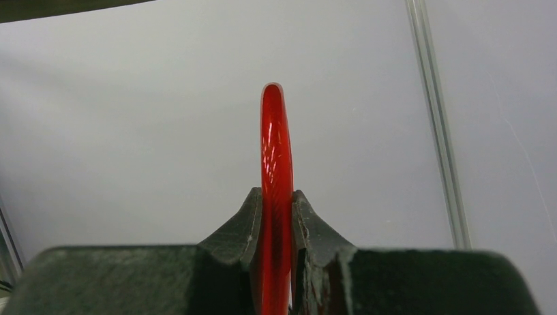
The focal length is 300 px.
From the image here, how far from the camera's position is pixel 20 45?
589 mm

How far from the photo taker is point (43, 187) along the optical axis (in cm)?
60.6

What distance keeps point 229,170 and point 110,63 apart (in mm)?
339

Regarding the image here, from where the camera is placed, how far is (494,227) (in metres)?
0.692

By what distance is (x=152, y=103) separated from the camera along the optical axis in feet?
2.104

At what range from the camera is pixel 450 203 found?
78.5 centimetres

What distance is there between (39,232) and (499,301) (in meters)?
0.791

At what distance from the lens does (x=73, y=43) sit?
60.7 cm

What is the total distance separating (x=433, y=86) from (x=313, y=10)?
0.359m

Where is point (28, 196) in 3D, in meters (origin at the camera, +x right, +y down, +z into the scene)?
(-0.514, 0.079, 0.601)

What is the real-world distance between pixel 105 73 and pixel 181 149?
0.727 ft

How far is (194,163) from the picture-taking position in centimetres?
66.5

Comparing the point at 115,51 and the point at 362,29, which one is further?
the point at 362,29

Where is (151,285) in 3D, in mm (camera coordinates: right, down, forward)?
(-14, 14, 32)

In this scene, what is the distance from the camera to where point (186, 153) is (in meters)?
0.660

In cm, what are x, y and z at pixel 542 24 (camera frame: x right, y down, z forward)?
(45.1, -22.7, 49.9)

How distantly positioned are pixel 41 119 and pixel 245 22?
475 mm

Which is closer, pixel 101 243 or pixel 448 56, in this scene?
pixel 101 243

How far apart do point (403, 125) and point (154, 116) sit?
0.606 meters

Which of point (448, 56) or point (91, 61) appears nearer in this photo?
point (91, 61)

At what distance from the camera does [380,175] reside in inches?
29.66
